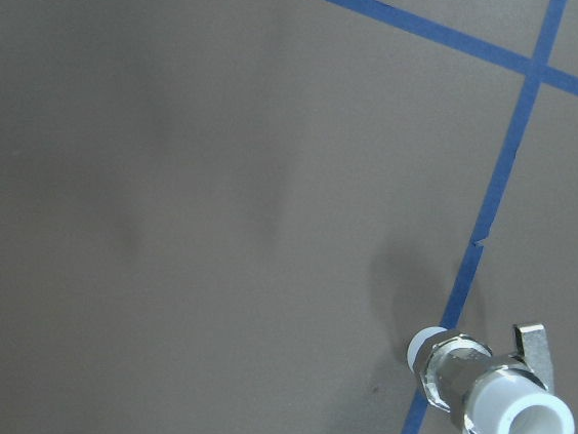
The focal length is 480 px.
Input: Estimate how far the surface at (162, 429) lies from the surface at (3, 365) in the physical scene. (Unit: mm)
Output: 95 mm
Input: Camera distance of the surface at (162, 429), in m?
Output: 0.269 m
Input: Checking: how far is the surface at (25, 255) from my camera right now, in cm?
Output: 25.7 cm
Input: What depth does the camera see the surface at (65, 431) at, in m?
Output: 0.264 m
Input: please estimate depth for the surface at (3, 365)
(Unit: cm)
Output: 25.9 cm
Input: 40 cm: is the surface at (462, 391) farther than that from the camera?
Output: no
